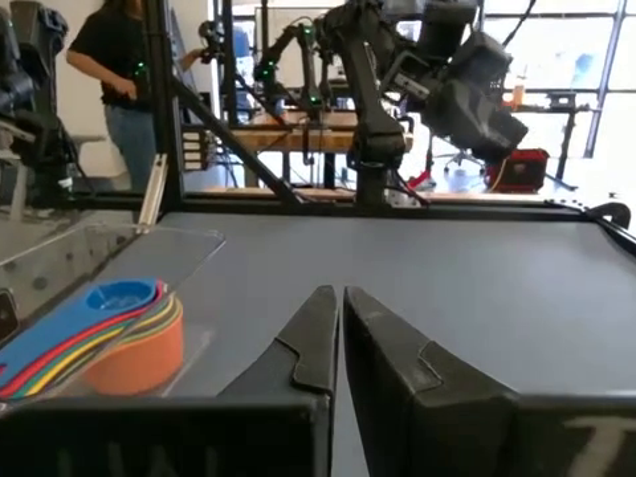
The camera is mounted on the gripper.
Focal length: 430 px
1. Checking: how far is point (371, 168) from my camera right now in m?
Approximately 0.745 metres
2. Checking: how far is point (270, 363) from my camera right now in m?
Approximately 0.069 metres
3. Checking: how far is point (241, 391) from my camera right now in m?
Approximately 0.060 metres
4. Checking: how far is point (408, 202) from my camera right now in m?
Approximately 0.770 metres
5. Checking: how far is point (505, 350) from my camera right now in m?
Approximately 0.378 metres
